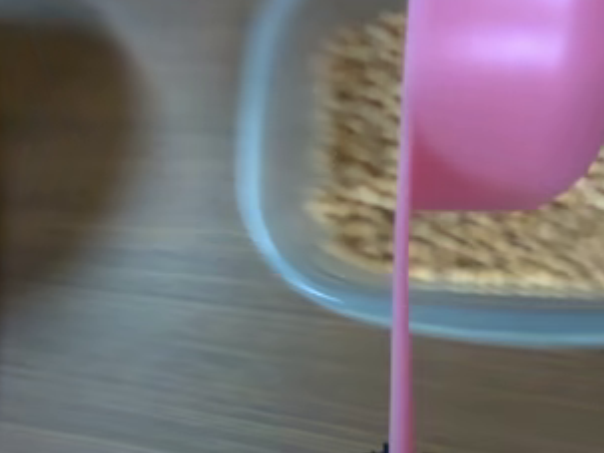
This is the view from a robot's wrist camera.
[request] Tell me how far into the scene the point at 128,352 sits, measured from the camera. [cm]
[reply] About 29.1 cm.
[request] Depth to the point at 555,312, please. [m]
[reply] About 0.166 m.
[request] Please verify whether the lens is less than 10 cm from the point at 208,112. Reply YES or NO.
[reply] NO.
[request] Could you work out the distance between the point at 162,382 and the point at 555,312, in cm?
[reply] About 17.8 cm.
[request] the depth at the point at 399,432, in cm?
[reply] About 7.9 cm.
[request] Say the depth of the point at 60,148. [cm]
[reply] About 31.2 cm.
